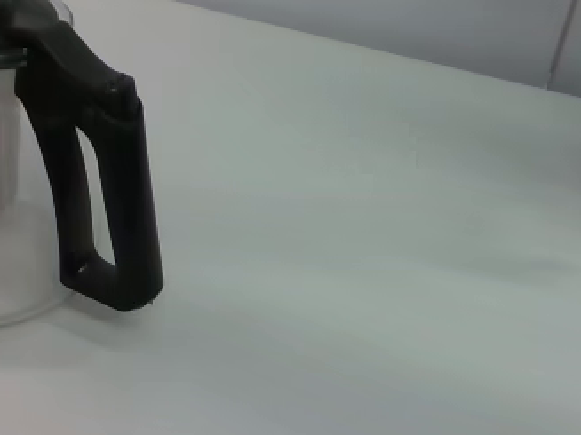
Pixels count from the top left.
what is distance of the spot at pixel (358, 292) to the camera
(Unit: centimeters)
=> 48.3
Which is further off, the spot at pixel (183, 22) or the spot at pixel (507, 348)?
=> spot at pixel (183, 22)
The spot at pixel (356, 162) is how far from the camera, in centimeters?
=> 59.8
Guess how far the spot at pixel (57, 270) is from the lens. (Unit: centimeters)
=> 45.3
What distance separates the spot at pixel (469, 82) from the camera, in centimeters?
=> 73.0
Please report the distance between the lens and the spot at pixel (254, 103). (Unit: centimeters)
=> 64.3
